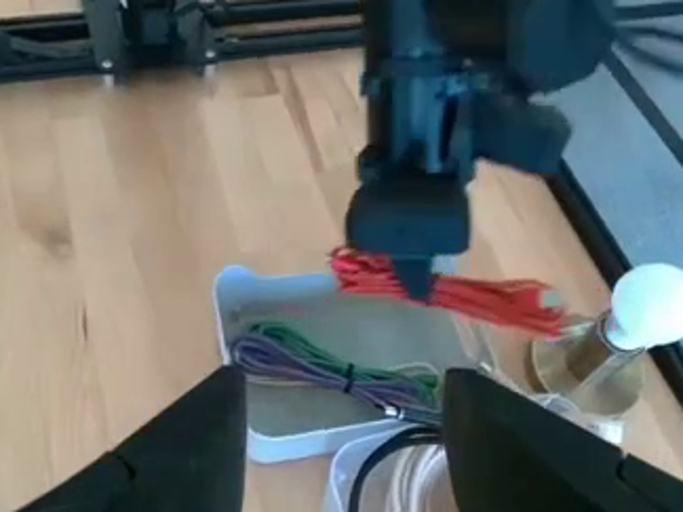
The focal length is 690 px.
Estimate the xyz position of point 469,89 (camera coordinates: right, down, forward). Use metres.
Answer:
(0.069, -0.092, 0.389)

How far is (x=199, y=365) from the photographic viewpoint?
0.548 metres

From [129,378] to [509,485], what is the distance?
0.489 m

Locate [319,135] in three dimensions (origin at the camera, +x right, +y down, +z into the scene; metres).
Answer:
(-0.025, -0.124, 0.714)

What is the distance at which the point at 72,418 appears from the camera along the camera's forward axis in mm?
502

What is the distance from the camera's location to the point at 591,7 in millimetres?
312

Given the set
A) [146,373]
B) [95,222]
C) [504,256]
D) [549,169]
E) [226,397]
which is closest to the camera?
[226,397]

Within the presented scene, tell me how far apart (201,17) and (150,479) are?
725 mm

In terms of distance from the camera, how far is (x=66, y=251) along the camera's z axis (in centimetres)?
57.9

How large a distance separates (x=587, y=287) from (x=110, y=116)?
19.46 inches

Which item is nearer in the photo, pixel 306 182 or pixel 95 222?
pixel 95 222

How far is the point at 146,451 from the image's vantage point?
0.072 metres

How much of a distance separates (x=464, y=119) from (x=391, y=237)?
94 mm

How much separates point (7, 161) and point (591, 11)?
521mm

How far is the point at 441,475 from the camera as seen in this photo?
1.768 feet

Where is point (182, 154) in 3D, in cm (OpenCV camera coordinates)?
(-15.7, -9.9, 66.4)

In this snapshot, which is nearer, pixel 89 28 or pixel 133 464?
pixel 133 464

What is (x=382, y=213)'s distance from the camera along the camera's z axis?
13.49 inches

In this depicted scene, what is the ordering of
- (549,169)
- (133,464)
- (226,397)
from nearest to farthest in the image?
(133,464) → (226,397) → (549,169)

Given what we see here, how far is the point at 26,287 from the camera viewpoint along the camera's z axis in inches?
21.78

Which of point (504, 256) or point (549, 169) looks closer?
point (549, 169)

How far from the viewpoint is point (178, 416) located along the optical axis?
0.083 m

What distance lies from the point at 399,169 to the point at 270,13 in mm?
460
